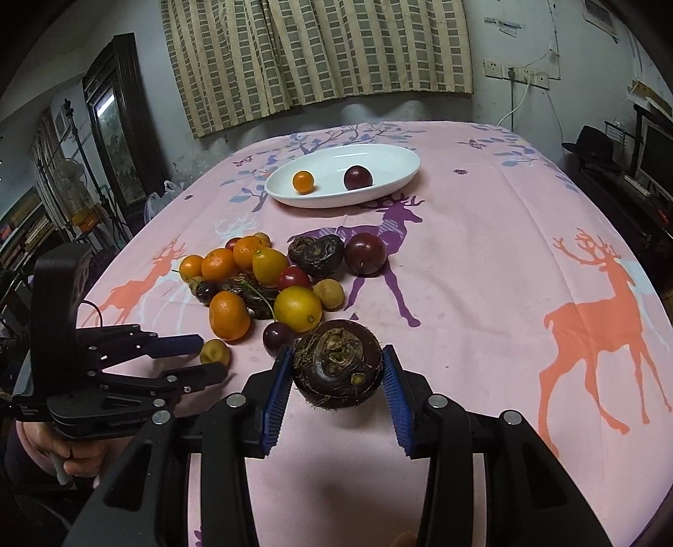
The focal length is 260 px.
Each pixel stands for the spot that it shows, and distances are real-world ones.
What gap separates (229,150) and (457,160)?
4.294 ft

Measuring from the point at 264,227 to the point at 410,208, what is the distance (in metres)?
0.201

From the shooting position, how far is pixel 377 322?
0.677 feet

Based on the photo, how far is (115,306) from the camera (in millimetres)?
304

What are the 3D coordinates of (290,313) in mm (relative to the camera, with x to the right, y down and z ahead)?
(-37, 20, 195)

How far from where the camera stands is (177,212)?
49.0 cm

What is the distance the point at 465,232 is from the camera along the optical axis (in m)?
0.262

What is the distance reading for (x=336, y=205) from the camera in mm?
322

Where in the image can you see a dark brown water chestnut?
[337, 370]

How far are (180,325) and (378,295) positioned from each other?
0.214 metres

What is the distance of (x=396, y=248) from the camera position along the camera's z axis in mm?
267

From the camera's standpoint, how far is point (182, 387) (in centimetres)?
14.4

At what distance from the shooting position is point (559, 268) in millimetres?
190

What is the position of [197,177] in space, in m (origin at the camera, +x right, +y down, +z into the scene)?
(-0.746, -0.579, 1.142)

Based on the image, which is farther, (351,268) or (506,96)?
(506,96)

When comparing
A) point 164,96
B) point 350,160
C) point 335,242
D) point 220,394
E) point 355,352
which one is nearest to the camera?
point 355,352

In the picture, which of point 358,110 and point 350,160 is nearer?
point 350,160

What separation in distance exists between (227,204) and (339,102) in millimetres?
896

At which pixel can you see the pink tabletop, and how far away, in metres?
[483, 261], 0.226 metres
